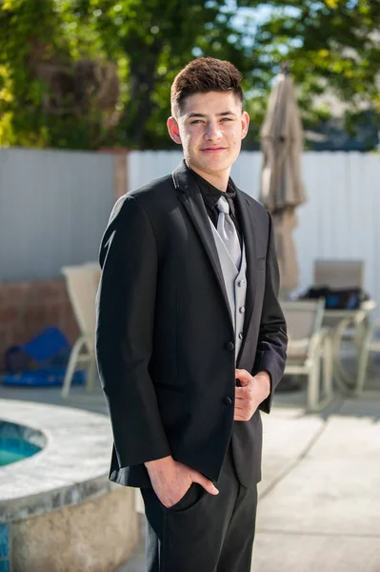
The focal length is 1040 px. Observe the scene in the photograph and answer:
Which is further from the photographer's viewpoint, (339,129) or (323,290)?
(339,129)

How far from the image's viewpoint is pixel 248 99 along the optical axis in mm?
19453

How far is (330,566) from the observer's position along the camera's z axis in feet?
13.5

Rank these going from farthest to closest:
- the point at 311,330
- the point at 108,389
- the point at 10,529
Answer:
the point at 311,330, the point at 10,529, the point at 108,389

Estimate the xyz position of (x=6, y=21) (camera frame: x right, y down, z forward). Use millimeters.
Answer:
(-2492, -3582, 14109)

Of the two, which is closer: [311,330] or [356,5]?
[311,330]

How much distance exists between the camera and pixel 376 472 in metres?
5.71

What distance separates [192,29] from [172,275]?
13.5 m

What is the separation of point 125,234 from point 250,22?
15.3 meters

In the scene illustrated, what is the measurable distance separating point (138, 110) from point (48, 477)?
544 inches

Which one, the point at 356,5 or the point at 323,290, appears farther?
the point at 356,5

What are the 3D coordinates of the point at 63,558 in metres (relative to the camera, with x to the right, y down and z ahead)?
(-0.47, 1.01, 3.85)

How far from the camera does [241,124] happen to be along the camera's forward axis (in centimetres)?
242

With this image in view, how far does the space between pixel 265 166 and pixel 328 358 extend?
5.84 ft

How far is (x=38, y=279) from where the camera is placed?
10.3 m

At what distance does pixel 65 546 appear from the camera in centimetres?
385

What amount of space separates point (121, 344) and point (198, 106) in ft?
1.84

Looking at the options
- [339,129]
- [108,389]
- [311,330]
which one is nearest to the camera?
[108,389]

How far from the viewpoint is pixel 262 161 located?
8.85 metres

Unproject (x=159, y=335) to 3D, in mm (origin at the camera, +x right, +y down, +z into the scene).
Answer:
(-66, 107, 2262)

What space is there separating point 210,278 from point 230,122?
365 millimetres

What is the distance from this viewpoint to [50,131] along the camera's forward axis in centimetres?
1417

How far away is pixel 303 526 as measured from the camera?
466 centimetres
